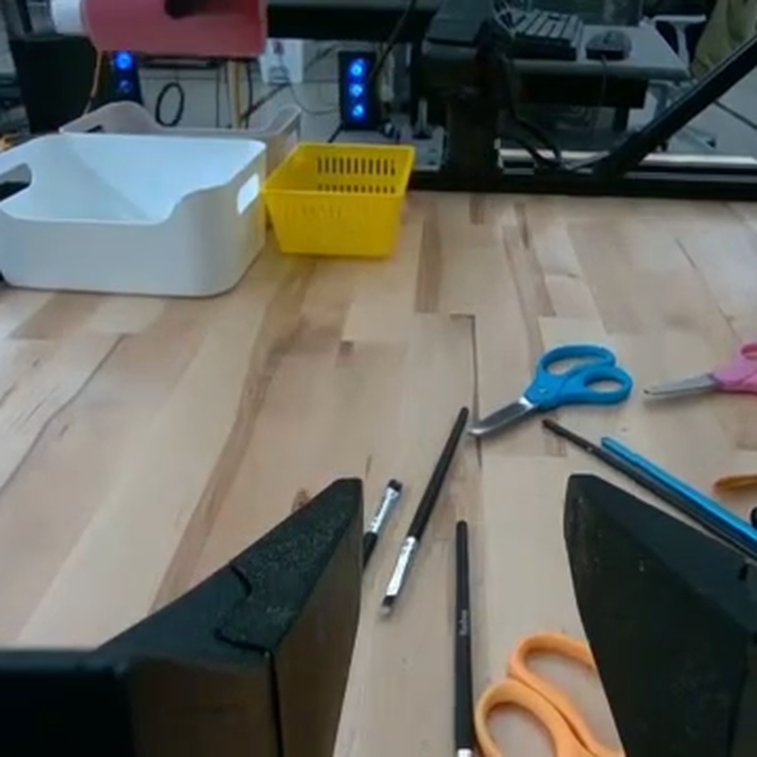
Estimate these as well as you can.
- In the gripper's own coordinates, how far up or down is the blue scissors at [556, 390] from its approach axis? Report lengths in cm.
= 8.0 down
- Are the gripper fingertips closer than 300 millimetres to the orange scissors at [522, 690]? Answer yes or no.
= yes
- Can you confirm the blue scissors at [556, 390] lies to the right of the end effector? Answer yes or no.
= yes
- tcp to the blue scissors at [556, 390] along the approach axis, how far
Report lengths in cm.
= 26.9
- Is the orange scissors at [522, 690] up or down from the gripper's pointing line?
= down
